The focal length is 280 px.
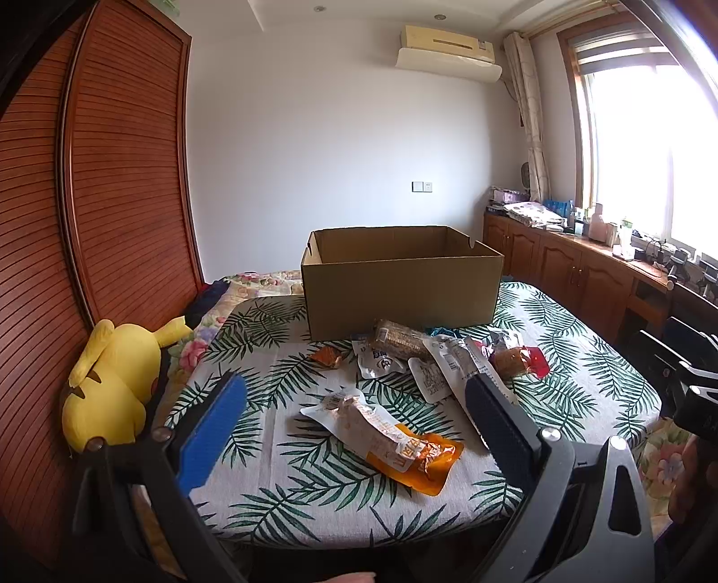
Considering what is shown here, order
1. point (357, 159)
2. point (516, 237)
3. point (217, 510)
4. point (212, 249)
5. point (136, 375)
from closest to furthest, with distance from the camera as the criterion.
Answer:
1. point (217, 510)
2. point (136, 375)
3. point (516, 237)
4. point (357, 159)
5. point (212, 249)

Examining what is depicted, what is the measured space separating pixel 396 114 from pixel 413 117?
0.444ft

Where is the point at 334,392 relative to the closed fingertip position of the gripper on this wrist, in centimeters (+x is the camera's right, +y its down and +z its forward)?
(-2.5, 7.6, 17.9)

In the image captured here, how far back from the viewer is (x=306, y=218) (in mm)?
2081

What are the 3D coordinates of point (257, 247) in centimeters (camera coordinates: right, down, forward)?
(-81.0, -41.0, 214.0)

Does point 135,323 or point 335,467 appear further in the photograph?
point 135,323

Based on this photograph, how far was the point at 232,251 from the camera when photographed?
2126 millimetres

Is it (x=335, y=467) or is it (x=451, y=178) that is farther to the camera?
(x=451, y=178)

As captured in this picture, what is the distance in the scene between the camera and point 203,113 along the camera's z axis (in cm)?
160.0

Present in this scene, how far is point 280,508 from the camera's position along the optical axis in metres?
0.17

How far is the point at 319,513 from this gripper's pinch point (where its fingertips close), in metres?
0.15

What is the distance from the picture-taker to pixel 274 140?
1793 millimetres

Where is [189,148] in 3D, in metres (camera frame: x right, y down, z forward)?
(-1.367, -1.214, 1.706)

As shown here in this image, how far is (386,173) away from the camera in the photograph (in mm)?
1990

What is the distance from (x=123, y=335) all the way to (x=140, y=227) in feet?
1.53

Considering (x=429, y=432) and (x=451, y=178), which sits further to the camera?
(x=451, y=178)

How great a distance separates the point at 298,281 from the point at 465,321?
1023 mm

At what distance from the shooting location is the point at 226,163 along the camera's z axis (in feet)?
5.96

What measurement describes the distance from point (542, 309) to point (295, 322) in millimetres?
478

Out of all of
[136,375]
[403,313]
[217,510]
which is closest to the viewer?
[217,510]

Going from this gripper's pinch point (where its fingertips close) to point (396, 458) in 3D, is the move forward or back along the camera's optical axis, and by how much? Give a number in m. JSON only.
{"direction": "forward", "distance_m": 0.079}

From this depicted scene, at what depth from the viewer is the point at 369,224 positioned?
2155mm

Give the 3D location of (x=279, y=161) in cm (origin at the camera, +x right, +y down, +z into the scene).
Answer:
(-59.0, -103.9, 186.9)

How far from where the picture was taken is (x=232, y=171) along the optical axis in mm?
1855

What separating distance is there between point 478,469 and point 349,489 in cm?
11.7

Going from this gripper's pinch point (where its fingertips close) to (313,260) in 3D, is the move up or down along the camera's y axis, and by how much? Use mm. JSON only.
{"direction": "up", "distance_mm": 97}

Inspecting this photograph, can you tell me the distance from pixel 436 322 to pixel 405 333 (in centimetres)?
8.0
